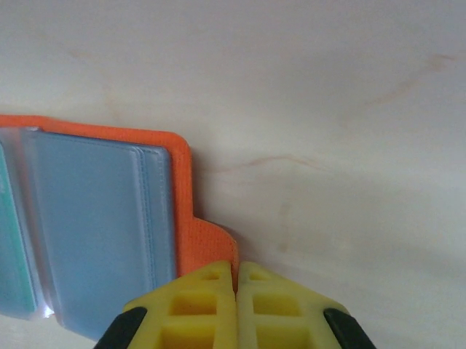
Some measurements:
Name the horizontal side of the orange folding wallet, as seen in the picture, where the gripper is.
right
If the gripper were moved 0.05 m forward, would its fingertips pass beyond the card holder at <100, 218>? Reply YES or NO.
YES
To get the card holder at <100, 218> onto the teal credit card, is the required image direction down or up?
down
So, are my fingers currently right of the teal credit card? Reply YES or NO.
YES
Taking the orange folding wallet as the fixed target, in which direction, right or left, must the card holder at <100, 218> travel within the frame?
right
